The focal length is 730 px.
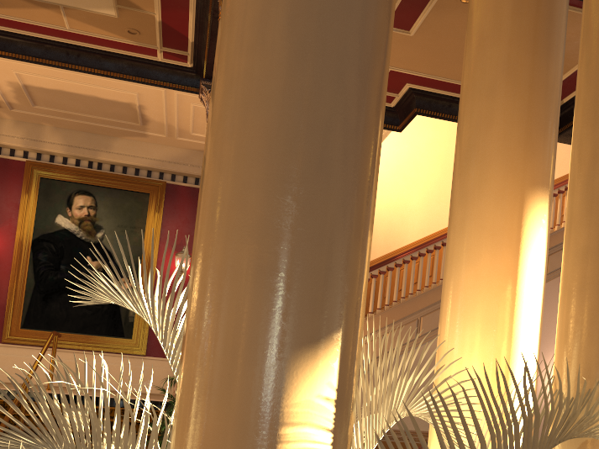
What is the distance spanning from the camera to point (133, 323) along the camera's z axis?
14609 millimetres

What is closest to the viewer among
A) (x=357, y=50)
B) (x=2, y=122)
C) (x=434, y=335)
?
(x=357, y=50)

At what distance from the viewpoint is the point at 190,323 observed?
4.59ft

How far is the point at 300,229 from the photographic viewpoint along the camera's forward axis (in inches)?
53.0

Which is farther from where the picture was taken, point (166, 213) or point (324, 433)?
point (166, 213)

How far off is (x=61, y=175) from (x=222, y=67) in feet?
46.4

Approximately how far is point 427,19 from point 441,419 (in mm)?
7769

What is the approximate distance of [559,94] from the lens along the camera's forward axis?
250cm

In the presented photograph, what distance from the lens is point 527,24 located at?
97.1 inches

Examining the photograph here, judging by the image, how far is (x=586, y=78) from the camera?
170 cm

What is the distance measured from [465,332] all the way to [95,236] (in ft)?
43.6

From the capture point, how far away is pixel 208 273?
4.52 ft

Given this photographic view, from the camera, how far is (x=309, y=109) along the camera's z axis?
1.39 metres

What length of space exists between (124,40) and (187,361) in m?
9.63

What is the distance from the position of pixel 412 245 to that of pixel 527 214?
13.9 meters

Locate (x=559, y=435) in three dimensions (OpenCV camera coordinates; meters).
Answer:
(0.55, 0.44, 1.46)

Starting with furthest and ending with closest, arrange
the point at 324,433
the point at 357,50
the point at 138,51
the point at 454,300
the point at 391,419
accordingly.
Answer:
the point at 138,51 → the point at 454,300 → the point at 391,419 → the point at 357,50 → the point at 324,433

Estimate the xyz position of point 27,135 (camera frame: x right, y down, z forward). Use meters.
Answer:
(-4.96, -1.54, 14.65)

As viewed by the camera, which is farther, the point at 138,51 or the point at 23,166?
the point at 23,166

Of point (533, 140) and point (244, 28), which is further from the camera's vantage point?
point (533, 140)

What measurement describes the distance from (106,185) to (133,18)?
5.77m

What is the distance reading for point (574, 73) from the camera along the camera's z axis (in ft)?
31.1

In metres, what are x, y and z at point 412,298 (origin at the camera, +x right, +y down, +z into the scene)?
(1.86, 1.19, 11.85)
